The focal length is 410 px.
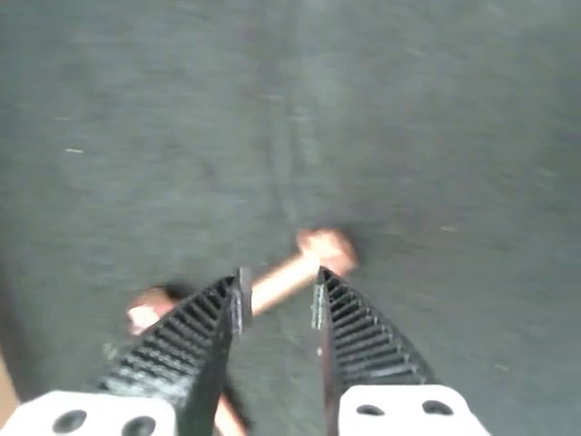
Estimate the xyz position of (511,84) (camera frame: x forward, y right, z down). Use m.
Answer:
(0.124, 0.069, -0.038)

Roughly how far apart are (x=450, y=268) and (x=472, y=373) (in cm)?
4.8

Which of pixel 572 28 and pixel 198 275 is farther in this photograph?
pixel 198 275

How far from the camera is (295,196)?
0.145 meters

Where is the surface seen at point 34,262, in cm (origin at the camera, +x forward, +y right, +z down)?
(17.0, -10.1, 2.1)

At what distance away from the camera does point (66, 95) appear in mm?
144

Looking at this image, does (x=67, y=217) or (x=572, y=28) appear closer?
(x=572, y=28)

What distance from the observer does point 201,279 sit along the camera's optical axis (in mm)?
163

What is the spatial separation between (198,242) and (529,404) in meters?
0.147

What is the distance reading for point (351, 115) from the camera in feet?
0.436

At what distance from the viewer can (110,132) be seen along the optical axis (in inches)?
5.74

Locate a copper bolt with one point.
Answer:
(300,267)

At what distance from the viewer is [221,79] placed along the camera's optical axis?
134mm

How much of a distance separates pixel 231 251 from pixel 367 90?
0.246ft

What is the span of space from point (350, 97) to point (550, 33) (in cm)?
5.8

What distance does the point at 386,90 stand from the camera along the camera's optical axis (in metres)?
0.129

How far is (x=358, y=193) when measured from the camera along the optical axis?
142mm
